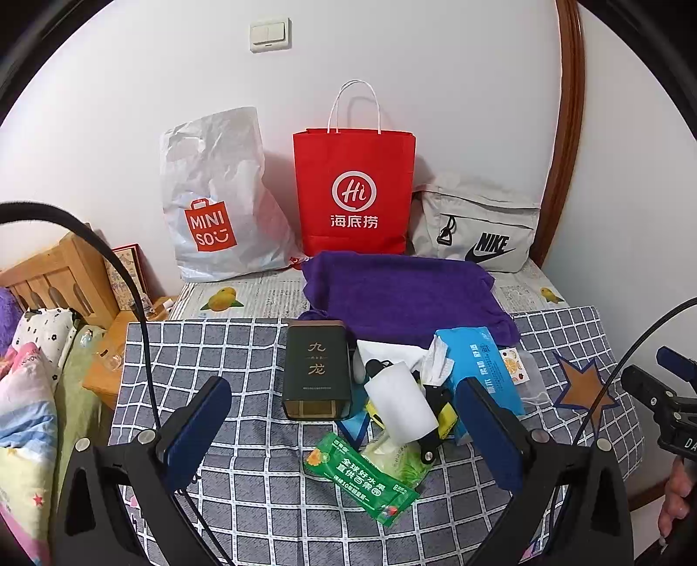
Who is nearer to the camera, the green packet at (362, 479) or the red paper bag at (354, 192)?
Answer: The green packet.
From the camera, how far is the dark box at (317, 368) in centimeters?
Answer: 30.5 cm.
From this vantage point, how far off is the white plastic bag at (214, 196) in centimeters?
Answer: 38.6 cm.
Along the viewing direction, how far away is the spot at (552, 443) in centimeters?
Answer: 5.5 cm.
